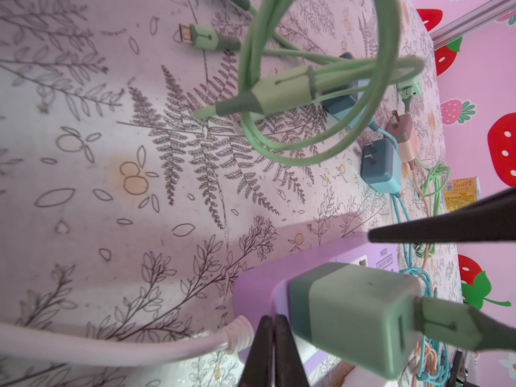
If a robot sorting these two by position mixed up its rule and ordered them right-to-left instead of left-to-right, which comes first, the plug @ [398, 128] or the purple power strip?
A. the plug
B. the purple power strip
A. the plug

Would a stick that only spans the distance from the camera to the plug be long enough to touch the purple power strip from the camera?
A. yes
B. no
A. yes

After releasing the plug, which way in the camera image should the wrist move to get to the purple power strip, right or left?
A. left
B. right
A. left

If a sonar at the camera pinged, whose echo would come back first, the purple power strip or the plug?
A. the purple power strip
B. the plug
A. the purple power strip

